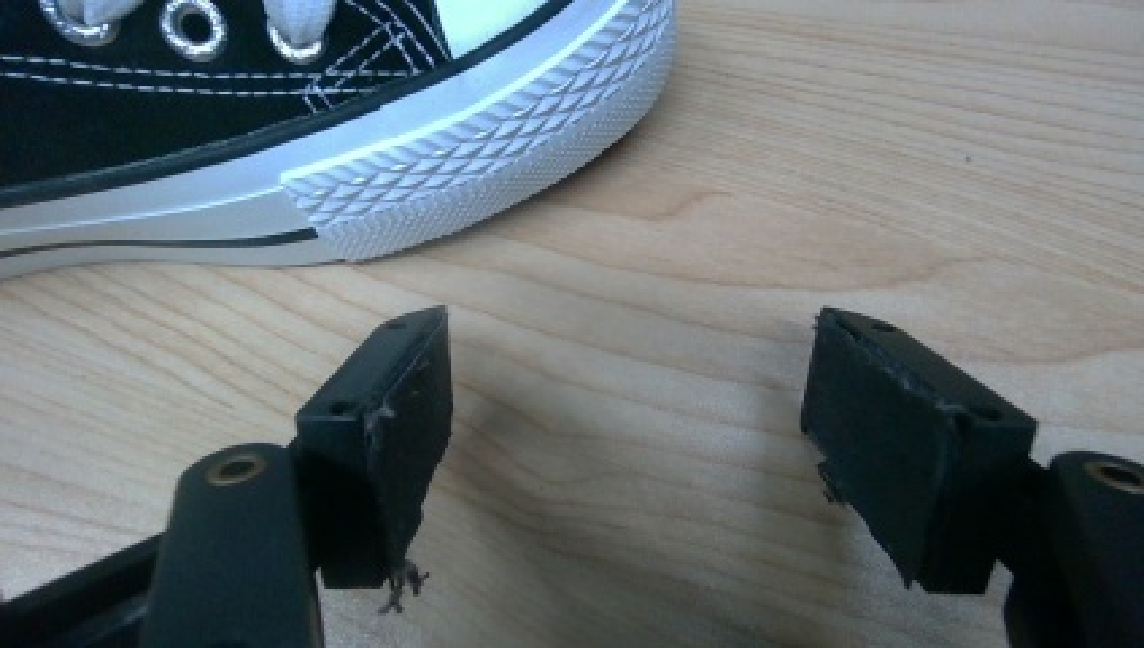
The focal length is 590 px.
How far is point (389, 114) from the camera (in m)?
0.104
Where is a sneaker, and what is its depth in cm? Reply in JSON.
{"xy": [236, 130], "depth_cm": 10.7}
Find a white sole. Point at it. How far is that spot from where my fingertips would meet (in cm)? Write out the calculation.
Where the fingertips would meet: pixel (617, 357), depth ~ 11.2 cm
White sole: pixel (368, 187), depth ~ 11.0 cm
Ahead = object depth - fingertip depth = 11.0 - 11.2 = -0.2 cm
Right of the fingertips ~ -4.7 cm
Down from the fingertips ~ -3.2 cm
Total distance = sqrt(ahead**2 + right**2 + down**2) = sqrt((-0.2)**2 + (-4.7)**2 + (-3.2)**2) = 5.7 cm
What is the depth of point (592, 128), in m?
0.119
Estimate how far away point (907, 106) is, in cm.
14.7
